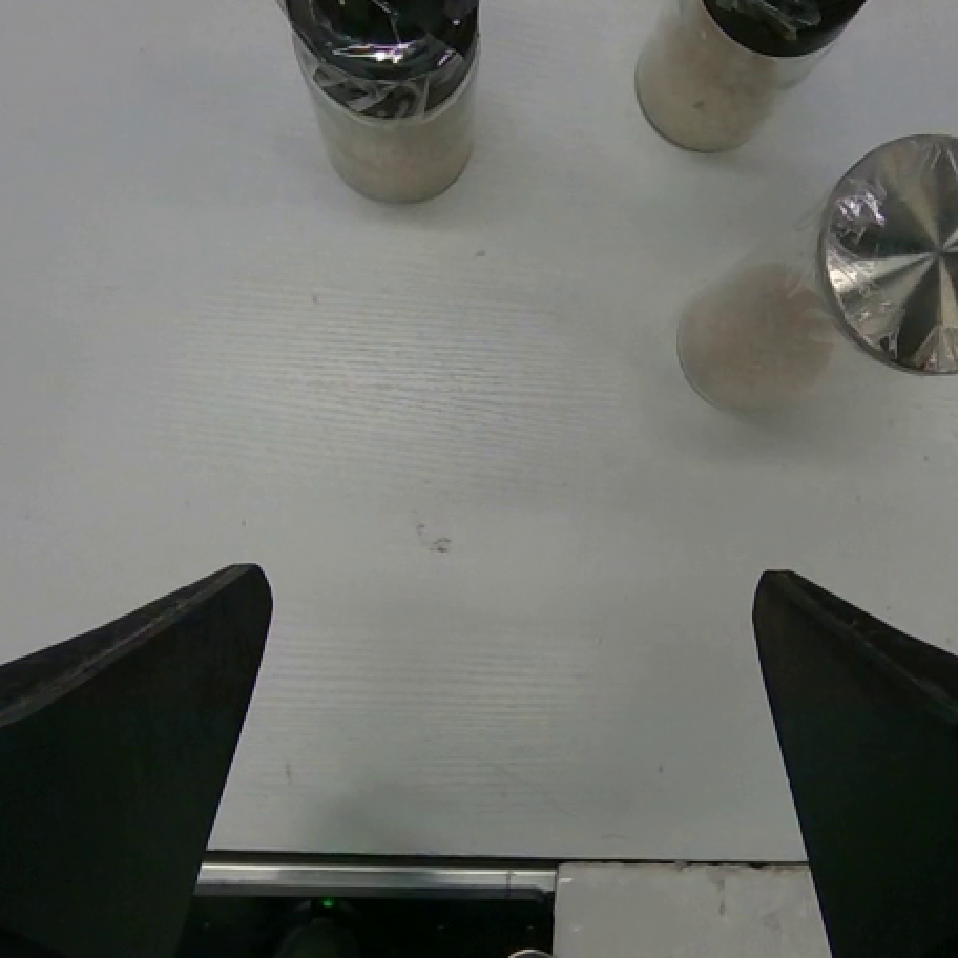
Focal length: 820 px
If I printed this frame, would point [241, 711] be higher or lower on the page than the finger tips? lower
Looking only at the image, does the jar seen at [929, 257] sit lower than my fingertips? no
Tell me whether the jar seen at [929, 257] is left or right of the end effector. right
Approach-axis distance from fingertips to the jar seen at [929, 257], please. approx. 11cm
